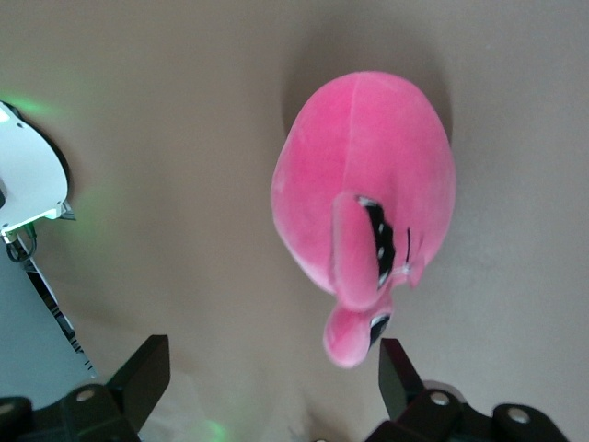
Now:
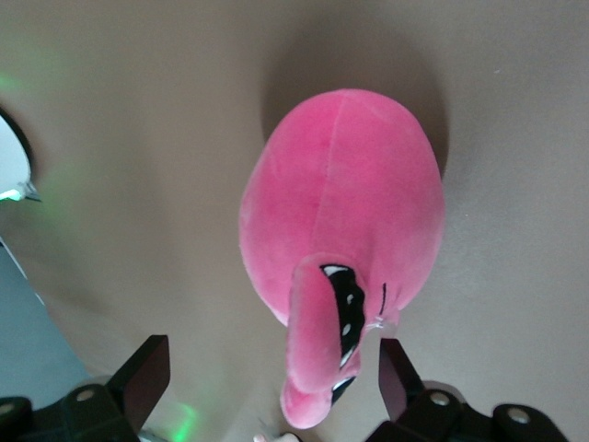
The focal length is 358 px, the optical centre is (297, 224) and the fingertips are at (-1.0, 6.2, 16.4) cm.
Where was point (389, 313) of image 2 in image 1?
[415, 260]
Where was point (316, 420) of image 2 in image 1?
[358, 354]
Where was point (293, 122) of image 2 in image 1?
[316, 101]
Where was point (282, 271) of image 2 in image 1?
[317, 223]
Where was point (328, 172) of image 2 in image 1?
[350, 134]
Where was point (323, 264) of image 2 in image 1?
[357, 195]
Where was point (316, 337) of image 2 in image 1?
[357, 247]
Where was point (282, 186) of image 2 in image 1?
[311, 151]
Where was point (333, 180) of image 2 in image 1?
[356, 139]
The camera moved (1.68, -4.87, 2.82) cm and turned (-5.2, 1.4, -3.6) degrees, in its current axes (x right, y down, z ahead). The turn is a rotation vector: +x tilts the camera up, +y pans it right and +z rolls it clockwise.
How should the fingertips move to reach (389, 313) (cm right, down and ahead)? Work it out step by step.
In image 1: (415, 260)
Lens distortion: small
Without the rotation = (415, 260) rotated by (5.2, -1.4, 3.6) degrees = (403, 234)
Parallax in y = 234 − 313 = -79 px
Pixels from centre = 234 − 224 = 10 px
Depth = (focal length × move down − pixels from centre × move ahead) / parallax = (358 × (-4.87) − 10 × 2.82) / (-79) = (-1743.46 − 28.2) / (-79) = -1771.66 / (-79) = 22.4 cm
Right of the camera = (x − centre x) × depth / focal length = (389 − 297) × 22.4 / 358 = 5.8 cm
Down from the camera = (y − centre y) × depth / focal length = (313 − 224) × 22.4 / 358 = 5.6 cm
From the fingertips = (right, down, depth) − fingertips = (5.8, 5.6, 22.4) − (-1.0, 6.2, 16.4) = (6.8, -0.6, 6.0) cm
Would closing now pinch that exact spot? no
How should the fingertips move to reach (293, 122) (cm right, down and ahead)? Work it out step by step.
In image 1: (316, 101)
Lens distortion: small
Without the rotation = (316, 101) rotated by (5.2, -1.4, 3.6) degrees = (317, 65)
Parallax in y = 65 − 122 = -57 px
Pixels from centre = 65 − 224 = -159 px
Depth = (focal length × move down − pixels from centre × move ahead) / parallax = (358 × (-4.87) − (-159) × 2.82) / (-57) = (-1743.46 − (-448.38)) / (-57) = -1295.08 / (-57) = 22.7 cm
Right of the camera = (x − centre x) × depth / focal length = (293 − 297) × 22.7 / 358 = -0.3 cm
Down from the camera = (y − centre y) × depth / focal length = (122 − 224) × 22.7 / 358 = -6.5 cm
From the fingertips = (right, down, depth) − fingertips = (-0.3, -6.5, 22.7) − (-1.0, 6.2, 16.4) = (0.7, -12.7, 6.3) cm
Would closing now pinch that exact spot? no
